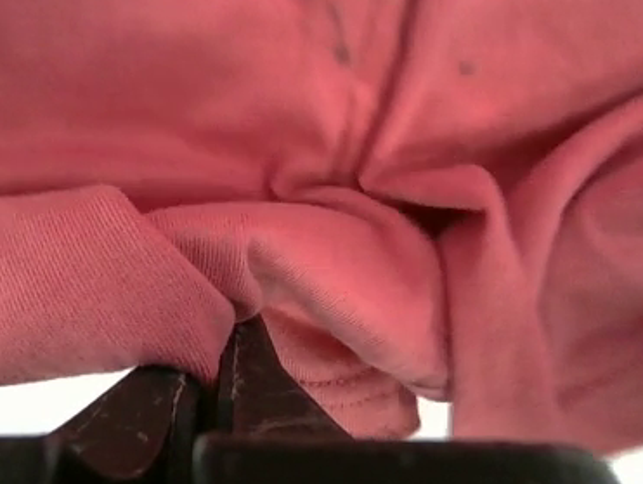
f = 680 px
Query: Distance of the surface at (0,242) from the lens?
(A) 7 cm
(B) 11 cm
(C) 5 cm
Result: B
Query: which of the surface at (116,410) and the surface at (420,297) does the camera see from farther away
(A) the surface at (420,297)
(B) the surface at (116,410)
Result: A
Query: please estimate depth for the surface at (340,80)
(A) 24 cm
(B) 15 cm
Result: B
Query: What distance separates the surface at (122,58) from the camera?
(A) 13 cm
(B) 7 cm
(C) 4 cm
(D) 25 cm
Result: A
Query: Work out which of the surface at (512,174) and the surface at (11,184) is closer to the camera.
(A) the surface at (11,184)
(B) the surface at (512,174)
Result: A
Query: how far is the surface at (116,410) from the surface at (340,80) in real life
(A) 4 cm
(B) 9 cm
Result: B
